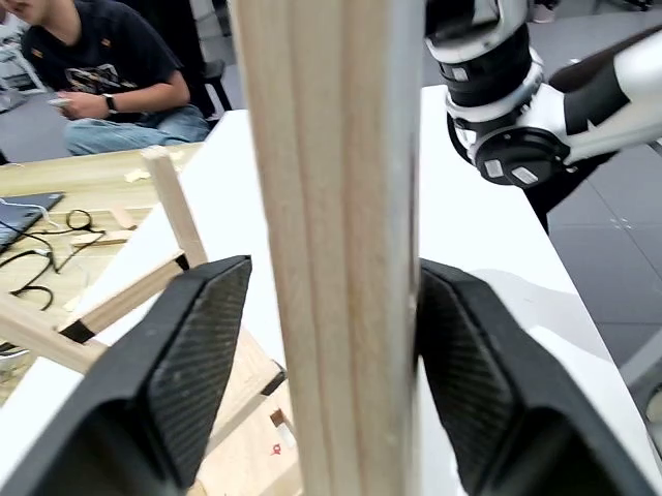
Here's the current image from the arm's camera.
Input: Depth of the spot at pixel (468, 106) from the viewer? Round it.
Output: about 0.26 metres
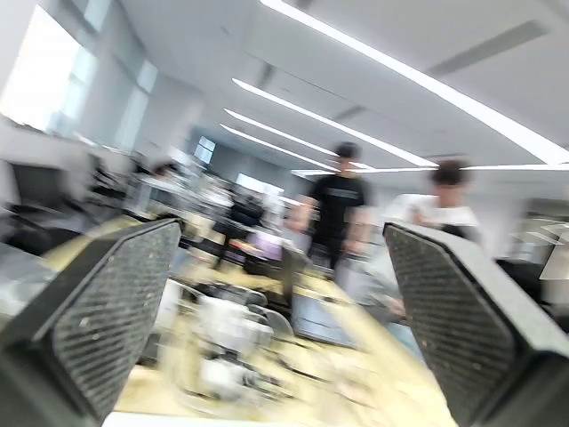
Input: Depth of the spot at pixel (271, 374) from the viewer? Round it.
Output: about 0.62 metres
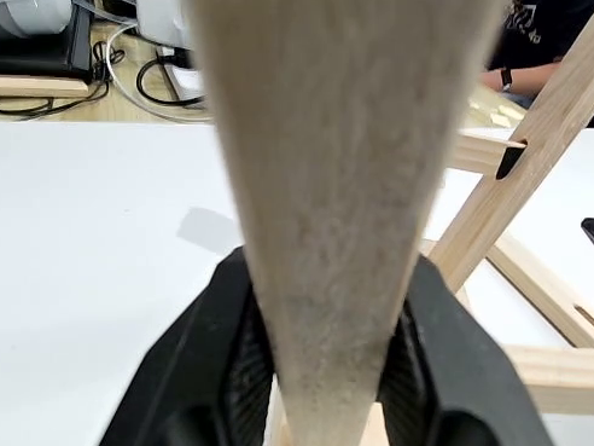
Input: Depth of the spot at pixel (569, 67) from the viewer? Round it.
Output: about 0.18 metres
